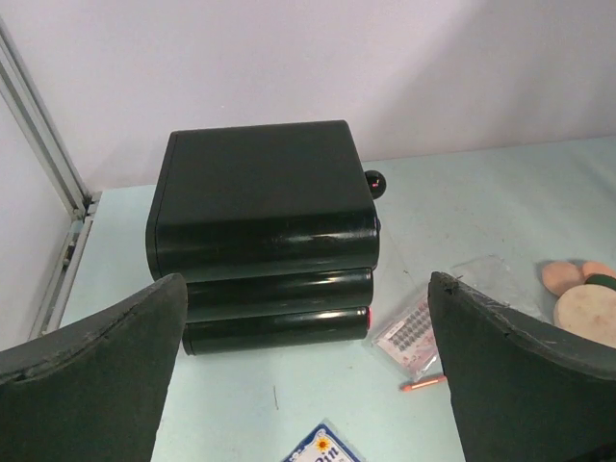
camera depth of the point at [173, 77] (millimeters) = 579
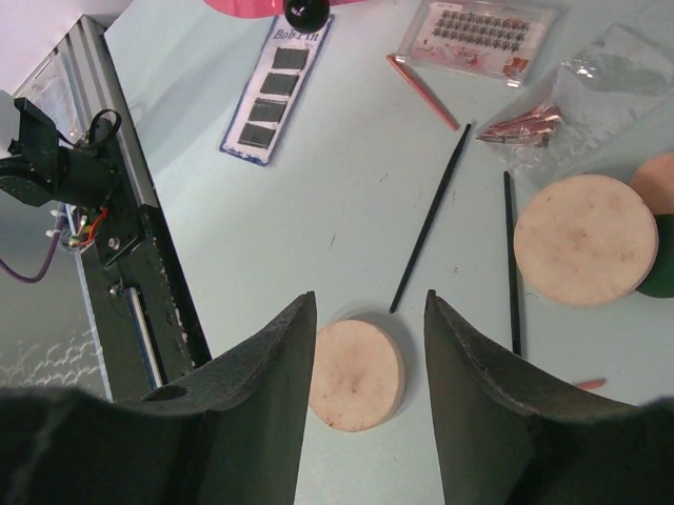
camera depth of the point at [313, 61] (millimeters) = 459
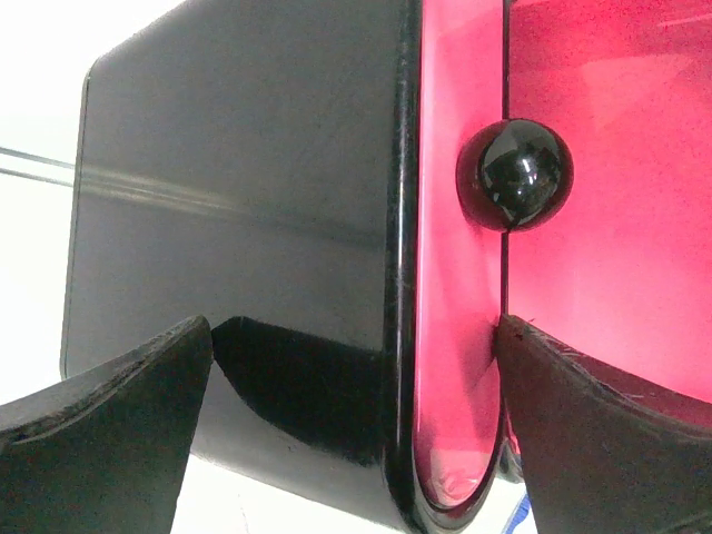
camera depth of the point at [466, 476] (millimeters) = 132
